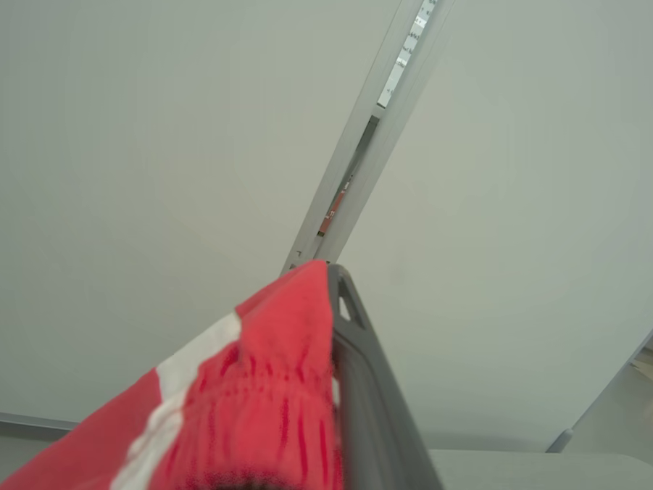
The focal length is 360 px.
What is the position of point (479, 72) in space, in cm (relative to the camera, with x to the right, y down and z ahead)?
(22.5, -25.2, 52.4)

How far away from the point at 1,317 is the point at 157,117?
380 mm

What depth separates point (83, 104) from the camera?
1.376ft

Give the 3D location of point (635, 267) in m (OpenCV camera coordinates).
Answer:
(0.707, 0.052, 0.817)

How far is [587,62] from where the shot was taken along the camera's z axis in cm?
56.3

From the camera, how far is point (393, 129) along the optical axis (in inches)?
21.02

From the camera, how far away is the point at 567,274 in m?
0.77

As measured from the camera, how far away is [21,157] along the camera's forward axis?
1.392ft

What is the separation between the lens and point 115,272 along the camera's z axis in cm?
51.4

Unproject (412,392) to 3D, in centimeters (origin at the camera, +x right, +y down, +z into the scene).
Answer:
(18.9, 32.4, 78.3)

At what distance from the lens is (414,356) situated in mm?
745

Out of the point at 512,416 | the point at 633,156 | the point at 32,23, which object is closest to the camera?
the point at 32,23

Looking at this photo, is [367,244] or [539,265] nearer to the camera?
[367,244]

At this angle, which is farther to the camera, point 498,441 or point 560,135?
point 498,441

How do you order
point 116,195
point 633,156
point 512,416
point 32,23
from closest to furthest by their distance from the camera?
point 32,23
point 116,195
point 633,156
point 512,416

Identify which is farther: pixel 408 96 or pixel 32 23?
pixel 408 96

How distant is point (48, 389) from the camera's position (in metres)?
0.55

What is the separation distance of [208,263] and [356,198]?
26.0 centimetres

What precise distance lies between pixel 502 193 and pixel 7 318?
82.2cm

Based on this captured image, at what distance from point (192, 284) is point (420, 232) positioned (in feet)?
1.30

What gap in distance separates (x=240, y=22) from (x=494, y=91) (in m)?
0.38

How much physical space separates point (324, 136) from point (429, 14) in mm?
205

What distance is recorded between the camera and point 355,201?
58.7 centimetres
